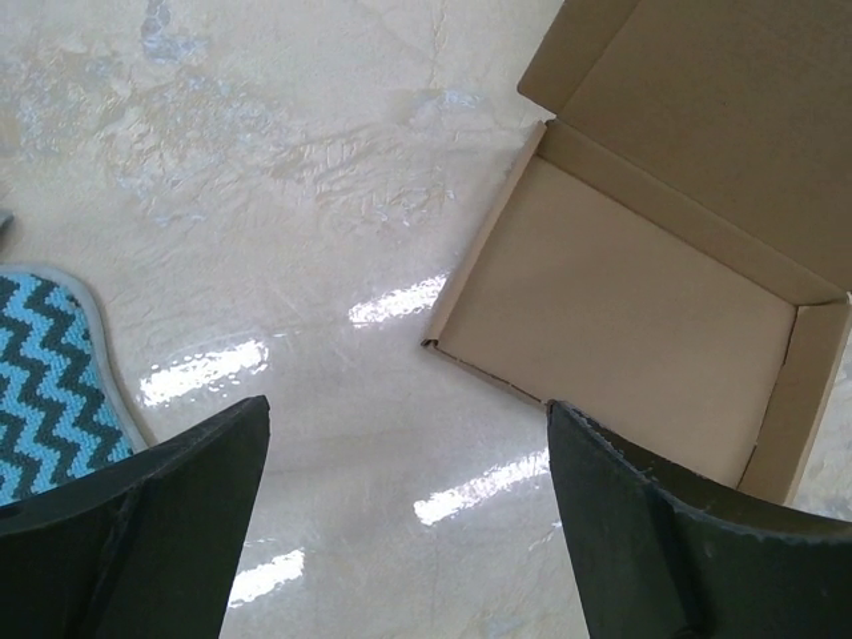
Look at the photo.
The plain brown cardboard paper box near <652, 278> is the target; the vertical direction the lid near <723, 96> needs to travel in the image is down.
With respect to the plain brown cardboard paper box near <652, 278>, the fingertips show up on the left side of the frame.
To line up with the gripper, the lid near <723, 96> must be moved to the left in this image.
